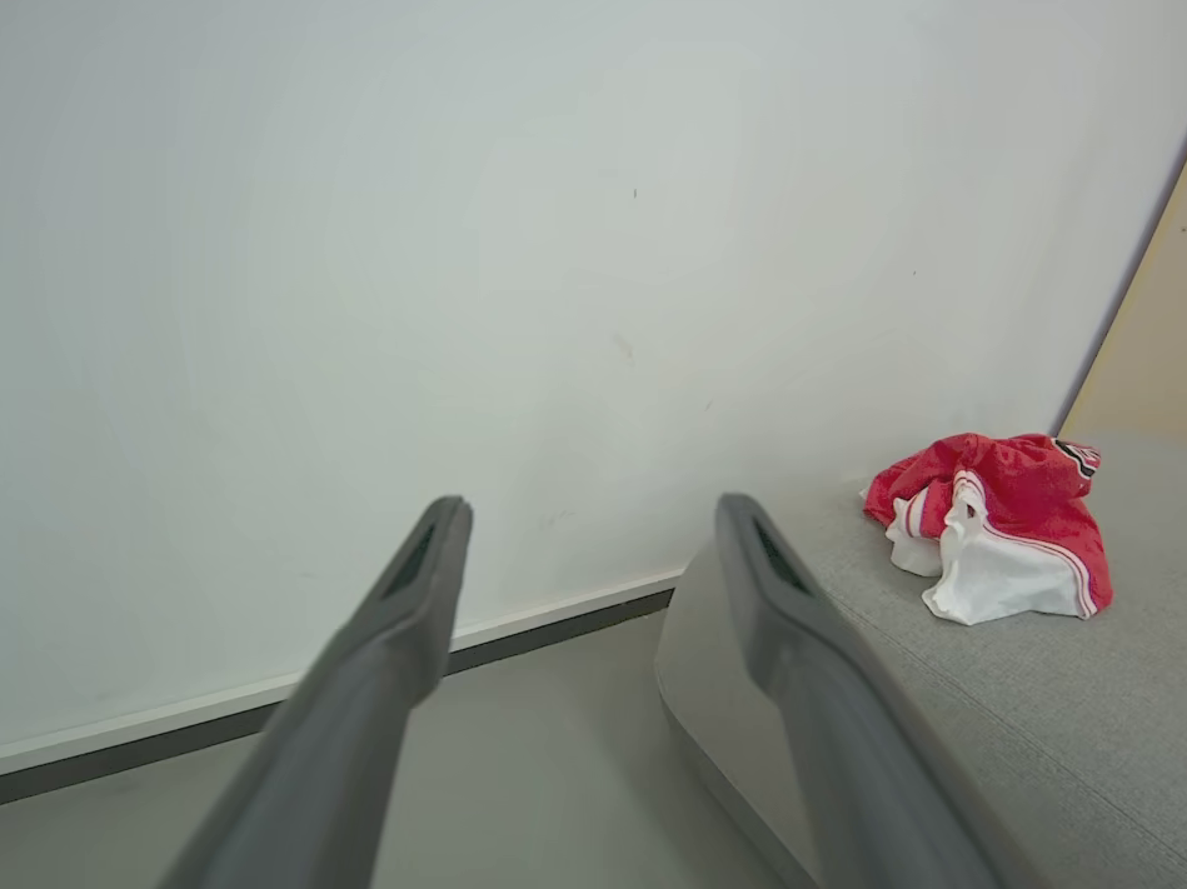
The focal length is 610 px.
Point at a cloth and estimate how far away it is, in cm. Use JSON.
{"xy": [981, 512], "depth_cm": 46.5}
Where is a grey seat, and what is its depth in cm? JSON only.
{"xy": [1158, 730], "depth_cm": 37.8}
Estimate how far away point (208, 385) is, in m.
0.499
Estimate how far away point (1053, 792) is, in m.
0.372
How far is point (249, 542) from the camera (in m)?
0.577
